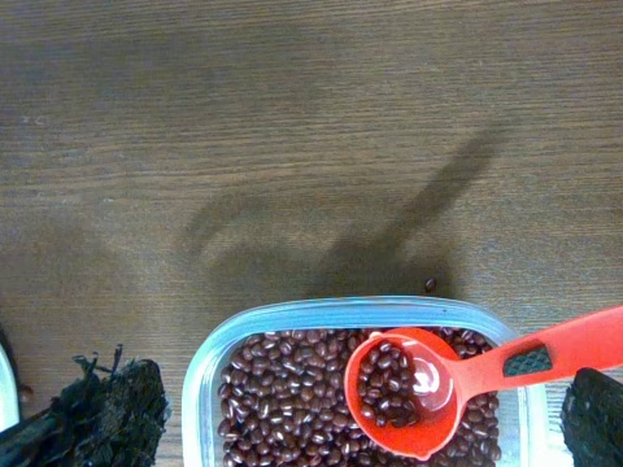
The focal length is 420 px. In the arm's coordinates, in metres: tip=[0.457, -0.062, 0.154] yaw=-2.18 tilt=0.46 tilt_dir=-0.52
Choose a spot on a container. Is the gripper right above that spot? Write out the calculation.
Container: pixel (378, 311)
Where the gripper would land: (379, 317)
Gap right in the picture ≈ -0.001 m
Gap up in the picture ≈ 0.003 m
Picture right, in the arm's axes = (cos(yaw), sin(yaw)) = (cos(-2.18), sin(-2.18)) = (-0.572, -0.820)
Picture up, in the arm's axes = (-sin(yaw), cos(yaw)) = (0.820, -0.572)
Move = gap right × picture right + gap up × picture up = -0.001 × (-0.572, -0.820) + 0.003 × (0.820, -0.572) = (0.003, -0.001) m
Target = tip + move = (0.457, -0.062) + (0.003, -0.001) = (0.460, -0.063) m
Distance to move = √(0.003² + (-0.001)²) = 0.003 m
Lined up (within 0.02 m)? 0.003 < 0.02, so yes
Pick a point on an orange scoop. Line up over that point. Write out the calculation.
Orange scoop: pixel (609, 337)
Where the gripper would land: (379, 317)
Gap right in the picture ≈ 0.077 m
Gap up in the picture ≈ 0.002 m
Picture right, in the arm's axes = (cos(yaw), sin(yaw)) = (cos(-2.18), sin(-2.18)) = (-0.572, -0.820)
Picture up, in the arm's axes = (-sin(yaw), cos(yaw)) = (0.820, -0.572)
Move = gap right × picture right + gap up × picture up = 0.077 × (-0.572, -0.820) + 0.002 × (0.820, -0.572) = (-0.042, -0.064) m
Target = tip + move = (0.457, -0.062) + (-0.042, -0.064) = (0.415, -0.126) m
Distance to move = √((-0.042)² + (-0.064)²) = 0.077 m
Lined up before the move (within 0.02 m)? 0.077 ≥ 0.02, so no
